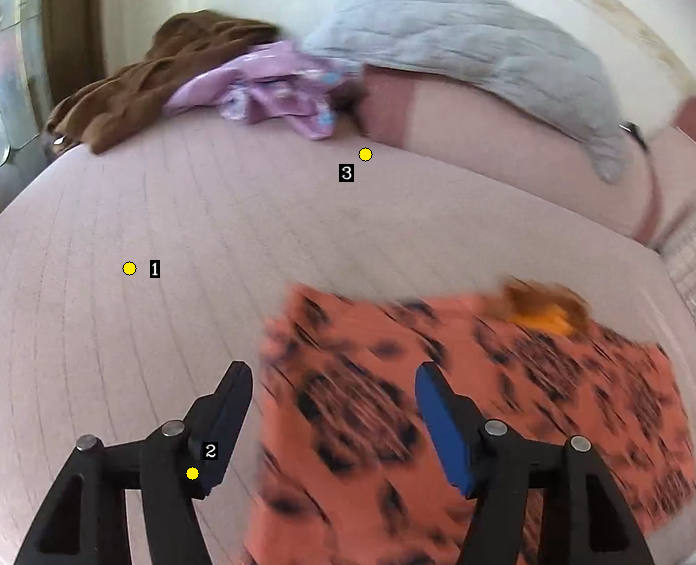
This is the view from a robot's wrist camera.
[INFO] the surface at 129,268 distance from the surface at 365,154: 36 centimeters
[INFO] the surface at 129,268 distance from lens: 24 centimeters
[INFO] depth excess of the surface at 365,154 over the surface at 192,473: 39 centimeters
